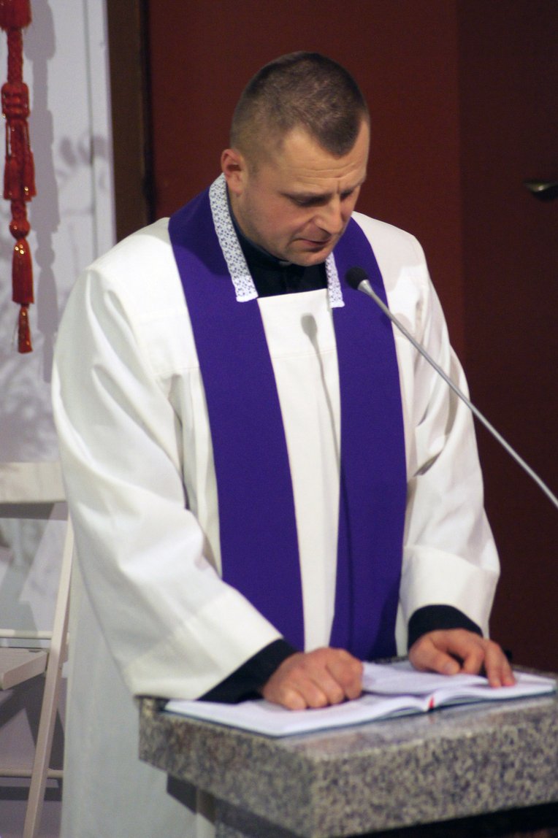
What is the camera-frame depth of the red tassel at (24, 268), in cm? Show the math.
Opposite edges: (21, 239), (23, 306)
Real size parallel to the image plane ≈ 9.8 cm
Apparent size = sqrt((23 - 21)^2 + (306 - 239)^2) = 67 px
Focal length ≈ 4200 px
Depth = focal length * real size / apparent size = 4200 * 9.8 / 67 = 614.3 cm
